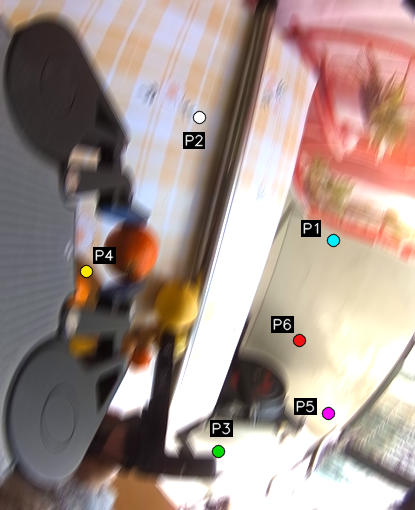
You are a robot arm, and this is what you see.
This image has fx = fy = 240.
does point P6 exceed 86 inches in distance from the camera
nope
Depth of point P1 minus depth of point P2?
36.1 inches
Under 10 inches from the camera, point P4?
yep
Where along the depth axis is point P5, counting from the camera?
44.9 inches
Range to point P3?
37.9 inches
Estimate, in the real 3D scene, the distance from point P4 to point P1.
50.3 inches
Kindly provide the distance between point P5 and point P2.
69.0 inches
